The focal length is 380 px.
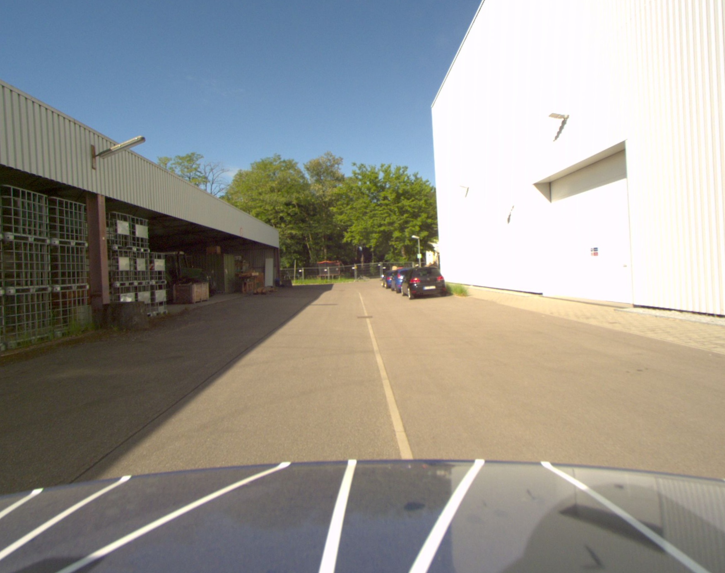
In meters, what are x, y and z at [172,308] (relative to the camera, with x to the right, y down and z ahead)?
(-8.91, 1.02, 17.40)

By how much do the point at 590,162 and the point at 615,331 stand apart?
6.01 meters

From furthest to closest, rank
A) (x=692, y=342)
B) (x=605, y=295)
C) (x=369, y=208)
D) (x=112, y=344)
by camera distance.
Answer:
(x=369, y=208) > (x=605, y=295) > (x=112, y=344) > (x=692, y=342)

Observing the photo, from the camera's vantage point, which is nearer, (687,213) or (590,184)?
(687,213)

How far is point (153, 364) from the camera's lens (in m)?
7.02

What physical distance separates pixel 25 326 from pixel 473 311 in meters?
13.0

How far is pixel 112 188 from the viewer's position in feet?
36.3

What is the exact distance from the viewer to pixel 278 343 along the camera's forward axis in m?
8.68

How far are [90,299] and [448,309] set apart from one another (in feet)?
37.0

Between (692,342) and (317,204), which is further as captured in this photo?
(317,204)

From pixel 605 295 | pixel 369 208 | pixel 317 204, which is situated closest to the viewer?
pixel 605 295

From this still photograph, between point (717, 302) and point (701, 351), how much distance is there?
2.32m

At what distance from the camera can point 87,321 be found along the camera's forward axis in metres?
10.5

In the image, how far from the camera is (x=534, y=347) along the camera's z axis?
7.17 meters

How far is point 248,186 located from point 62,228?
37052 millimetres

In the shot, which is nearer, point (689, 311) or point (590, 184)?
point (689, 311)

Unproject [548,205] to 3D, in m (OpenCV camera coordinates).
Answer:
(7.16, -3.12, 14.65)

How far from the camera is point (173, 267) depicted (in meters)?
22.2

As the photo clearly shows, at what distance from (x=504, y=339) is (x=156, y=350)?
7523 millimetres

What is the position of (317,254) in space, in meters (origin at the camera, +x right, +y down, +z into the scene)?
(-7.32, -5.14, 59.38)

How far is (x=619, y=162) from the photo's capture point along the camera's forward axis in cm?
1087

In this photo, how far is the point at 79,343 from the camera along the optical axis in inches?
363

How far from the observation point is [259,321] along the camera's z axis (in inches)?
498
